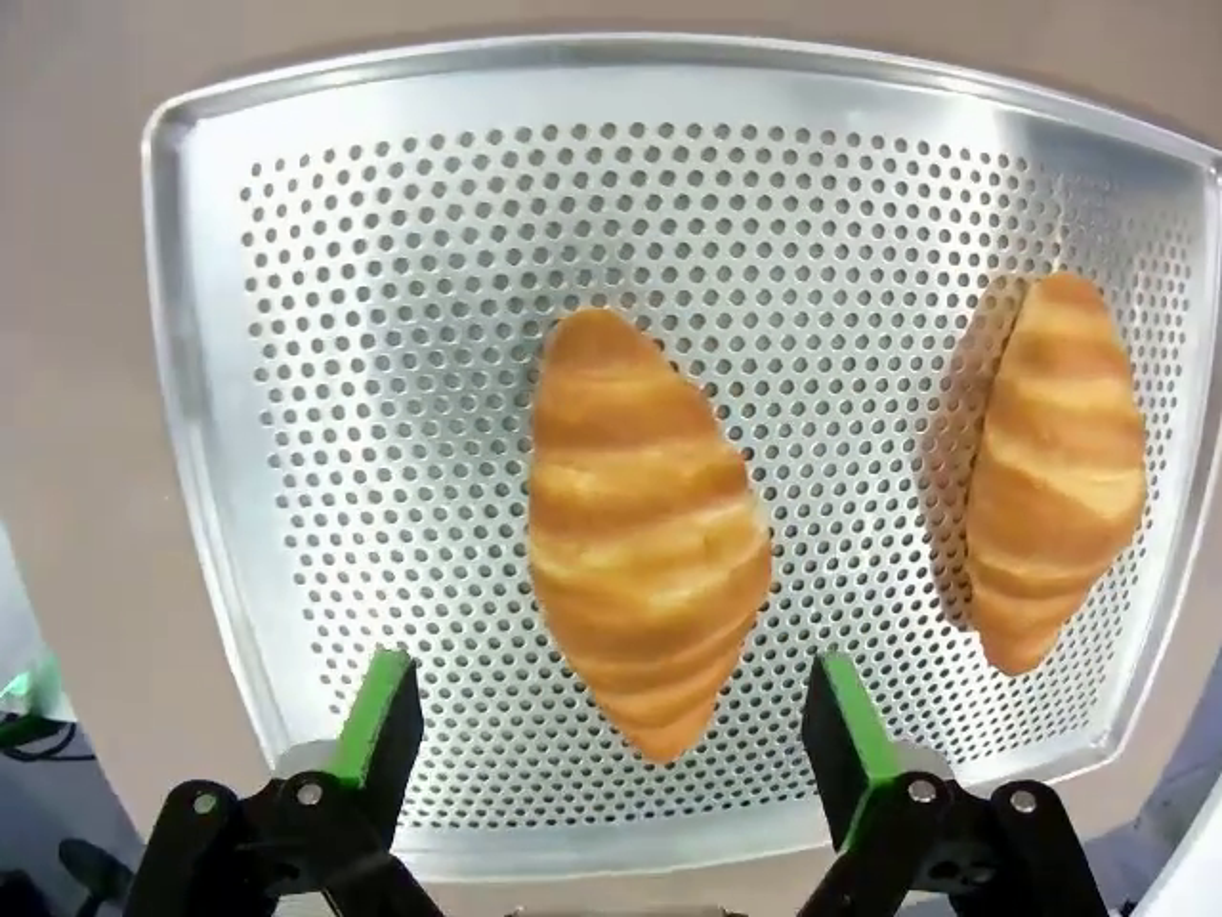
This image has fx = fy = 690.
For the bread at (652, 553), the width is 6.4 cm.
